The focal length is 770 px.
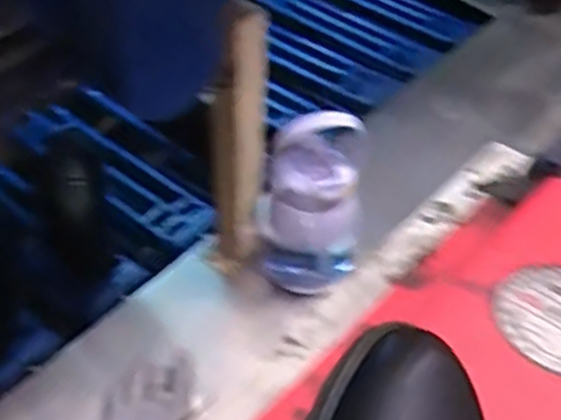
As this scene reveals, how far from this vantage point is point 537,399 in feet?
1.64

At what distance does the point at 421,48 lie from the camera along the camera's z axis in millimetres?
1454

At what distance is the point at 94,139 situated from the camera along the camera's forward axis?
1190 millimetres

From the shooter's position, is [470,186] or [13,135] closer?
[470,186]

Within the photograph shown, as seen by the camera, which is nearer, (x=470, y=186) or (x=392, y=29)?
(x=470, y=186)

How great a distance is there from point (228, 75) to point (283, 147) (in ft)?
0.32

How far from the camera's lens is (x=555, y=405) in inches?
19.60

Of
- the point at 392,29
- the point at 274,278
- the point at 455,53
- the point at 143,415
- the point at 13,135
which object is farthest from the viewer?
the point at 392,29

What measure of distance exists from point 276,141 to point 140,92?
17.7cm

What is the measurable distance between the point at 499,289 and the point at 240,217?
38.9 cm

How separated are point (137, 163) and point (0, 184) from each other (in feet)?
0.80

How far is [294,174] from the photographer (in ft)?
2.70

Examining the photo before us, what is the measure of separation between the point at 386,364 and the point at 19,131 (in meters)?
0.91

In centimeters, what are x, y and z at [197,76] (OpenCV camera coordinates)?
(-7.6, -12.4, 71.2)

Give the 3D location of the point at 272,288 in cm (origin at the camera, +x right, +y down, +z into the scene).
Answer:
(-1.0, 9.6, 95.0)

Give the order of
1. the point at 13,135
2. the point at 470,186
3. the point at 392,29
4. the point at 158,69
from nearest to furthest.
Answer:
the point at 158,69
the point at 470,186
the point at 13,135
the point at 392,29

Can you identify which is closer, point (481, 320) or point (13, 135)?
point (481, 320)

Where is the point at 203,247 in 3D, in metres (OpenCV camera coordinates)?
(-0.098, 0.048, 0.984)

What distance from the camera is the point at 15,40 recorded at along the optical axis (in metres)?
0.56

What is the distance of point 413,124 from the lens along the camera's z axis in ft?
3.95

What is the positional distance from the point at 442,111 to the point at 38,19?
786 mm

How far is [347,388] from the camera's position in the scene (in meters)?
0.34

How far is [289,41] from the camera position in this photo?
4.307 ft
